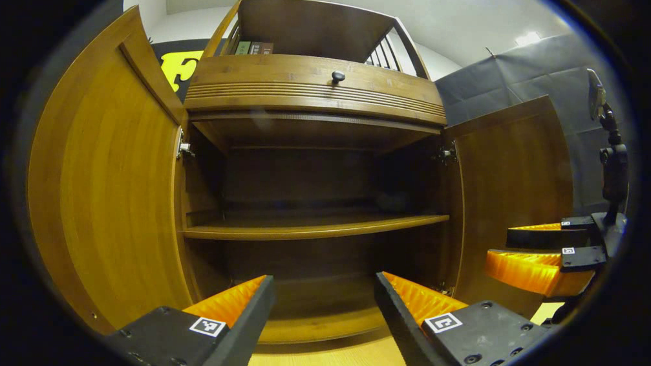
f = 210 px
How long would a straight line from point [467, 92] to point [395, 156] be?
A) 33.6 inches B) 66.1 inches
-> A)
How long would a straight line from point [341, 231] to point [470, 81] be?
A) 50.2 inches B) 105.6 inches C) 222.4 inches D) 23.8 inches
-> A)
How long would a straight line from point [288, 198] to point [169, 273] be?
A) 39.4 inches B) 77.0 inches C) 150.4 inches D) 20.2 inches
-> D)
